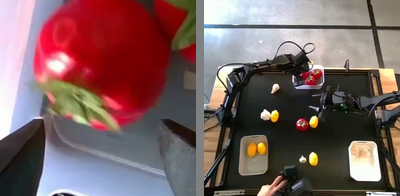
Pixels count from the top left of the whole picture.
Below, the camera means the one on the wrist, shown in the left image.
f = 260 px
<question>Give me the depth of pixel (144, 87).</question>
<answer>About 11 cm</answer>
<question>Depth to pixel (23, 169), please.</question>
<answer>About 7 cm</answer>
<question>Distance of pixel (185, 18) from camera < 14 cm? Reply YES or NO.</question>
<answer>YES</answer>
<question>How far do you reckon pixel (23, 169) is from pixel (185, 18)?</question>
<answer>About 8 cm</answer>
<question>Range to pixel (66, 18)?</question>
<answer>About 10 cm</answer>
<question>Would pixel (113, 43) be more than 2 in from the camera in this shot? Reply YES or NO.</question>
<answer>YES</answer>
